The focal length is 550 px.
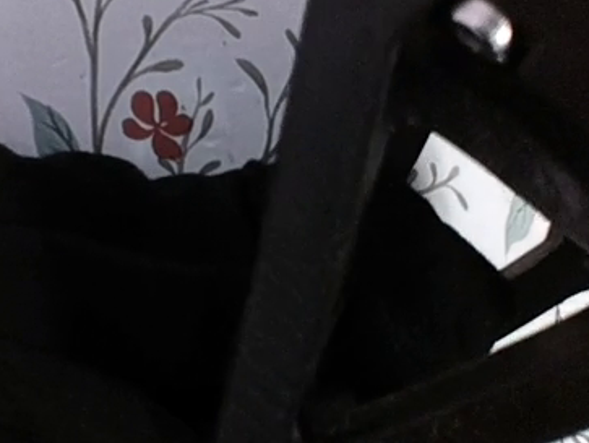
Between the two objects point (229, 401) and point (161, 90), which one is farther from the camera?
point (161, 90)

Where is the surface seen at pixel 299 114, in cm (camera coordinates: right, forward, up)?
(0.0, 5.0, 1.0)

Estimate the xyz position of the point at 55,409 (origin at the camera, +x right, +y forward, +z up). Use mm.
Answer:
(-38, 79, -30)

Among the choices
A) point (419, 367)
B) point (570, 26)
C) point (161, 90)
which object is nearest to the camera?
point (570, 26)

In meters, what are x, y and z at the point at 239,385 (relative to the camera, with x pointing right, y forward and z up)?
(-0.006, 0.062, -0.019)

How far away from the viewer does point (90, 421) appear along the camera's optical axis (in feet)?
0.26

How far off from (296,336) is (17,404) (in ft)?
0.17

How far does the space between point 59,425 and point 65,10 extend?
0.276 feet

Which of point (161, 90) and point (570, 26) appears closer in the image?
point (570, 26)

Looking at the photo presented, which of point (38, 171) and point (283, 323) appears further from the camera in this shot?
point (38, 171)

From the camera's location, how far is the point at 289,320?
0.06 m

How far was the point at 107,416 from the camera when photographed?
0.270ft

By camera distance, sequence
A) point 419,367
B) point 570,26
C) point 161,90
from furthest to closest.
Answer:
1. point 161,90
2. point 419,367
3. point 570,26

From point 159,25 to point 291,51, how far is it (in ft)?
0.11

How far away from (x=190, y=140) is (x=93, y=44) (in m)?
0.03

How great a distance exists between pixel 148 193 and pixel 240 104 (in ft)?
0.11

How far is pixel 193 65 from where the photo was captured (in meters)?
0.12

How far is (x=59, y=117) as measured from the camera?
101 mm

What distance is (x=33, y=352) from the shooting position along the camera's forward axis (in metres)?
0.08

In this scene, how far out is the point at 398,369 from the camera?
0.298 ft

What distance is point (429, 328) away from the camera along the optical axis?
0.09m

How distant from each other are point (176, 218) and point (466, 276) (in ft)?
0.18

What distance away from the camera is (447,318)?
0.311ft
